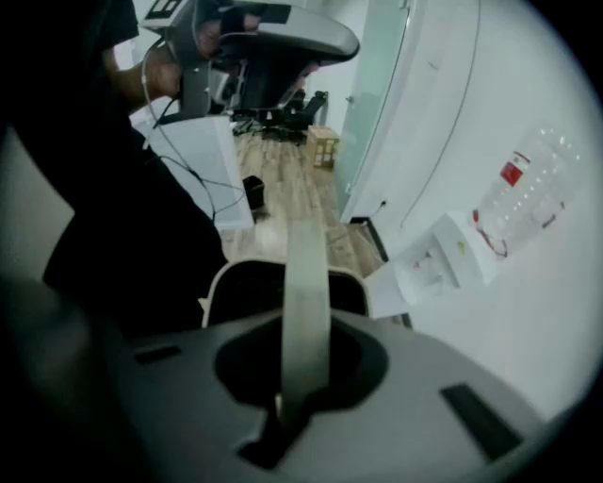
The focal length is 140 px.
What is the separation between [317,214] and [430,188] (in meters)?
0.953

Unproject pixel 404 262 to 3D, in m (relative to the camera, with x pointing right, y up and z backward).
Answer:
(0.501, -0.116, -0.611)

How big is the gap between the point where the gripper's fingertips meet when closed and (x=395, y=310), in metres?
0.825

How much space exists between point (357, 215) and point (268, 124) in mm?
2440

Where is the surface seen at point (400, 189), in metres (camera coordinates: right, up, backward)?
(0.701, 0.360, -0.872)

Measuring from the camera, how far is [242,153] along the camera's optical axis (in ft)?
6.729

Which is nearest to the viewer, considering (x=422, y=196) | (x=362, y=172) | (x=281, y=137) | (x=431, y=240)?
(x=431, y=240)

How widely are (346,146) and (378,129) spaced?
597 mm

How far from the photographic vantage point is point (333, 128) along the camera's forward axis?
1.855 metres

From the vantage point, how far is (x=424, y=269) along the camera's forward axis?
49.2cm

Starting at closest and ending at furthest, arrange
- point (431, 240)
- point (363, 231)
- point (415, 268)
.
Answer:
point (431, 240) → point (415, 268) → point (363, 231)

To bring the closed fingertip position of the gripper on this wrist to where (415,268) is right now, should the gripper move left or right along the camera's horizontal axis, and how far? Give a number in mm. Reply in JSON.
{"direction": "right", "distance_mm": 521}

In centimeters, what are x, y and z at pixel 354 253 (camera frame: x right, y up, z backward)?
(43.8, -12.0, -116.6)

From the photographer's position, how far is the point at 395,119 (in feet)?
1.939

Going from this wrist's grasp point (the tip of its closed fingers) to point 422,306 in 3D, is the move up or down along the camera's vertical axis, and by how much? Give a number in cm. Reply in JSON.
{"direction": "down", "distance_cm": 37.8}

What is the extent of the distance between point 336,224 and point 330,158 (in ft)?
3.648

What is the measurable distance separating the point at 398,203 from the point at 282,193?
113.2cm

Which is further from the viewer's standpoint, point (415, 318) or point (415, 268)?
point (415, 318)

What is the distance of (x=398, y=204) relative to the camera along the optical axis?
36.24 inches

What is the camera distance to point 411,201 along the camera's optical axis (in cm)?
79.0

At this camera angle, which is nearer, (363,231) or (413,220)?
(413,220)

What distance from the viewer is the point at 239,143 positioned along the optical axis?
7.491 ft

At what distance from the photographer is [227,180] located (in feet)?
2.661

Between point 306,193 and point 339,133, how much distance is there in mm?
1066

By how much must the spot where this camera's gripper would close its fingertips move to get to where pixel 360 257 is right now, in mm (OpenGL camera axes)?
(491, -99, -1045)

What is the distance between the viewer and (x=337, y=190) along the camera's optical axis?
4.845 feet
